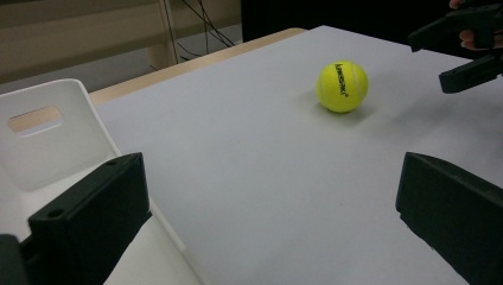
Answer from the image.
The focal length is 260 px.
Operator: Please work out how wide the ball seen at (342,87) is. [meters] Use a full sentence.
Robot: Edge to edge, the ball seen at (342,87) spans 0.065 meters.
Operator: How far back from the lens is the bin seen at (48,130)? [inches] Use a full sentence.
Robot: In camera coordinates, the bin seen at (48,130) has a depth of 10.0 inches.
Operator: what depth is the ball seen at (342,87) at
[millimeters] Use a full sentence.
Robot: Relative to the camera, the ball seen at (342,87) sits at a depth of 322 millimeters.
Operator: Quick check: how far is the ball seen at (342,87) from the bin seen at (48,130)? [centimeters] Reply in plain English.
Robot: Straight-line distance, the ball seen at (342,87) to the bin seen at (48,130): 32.9 centimeters.
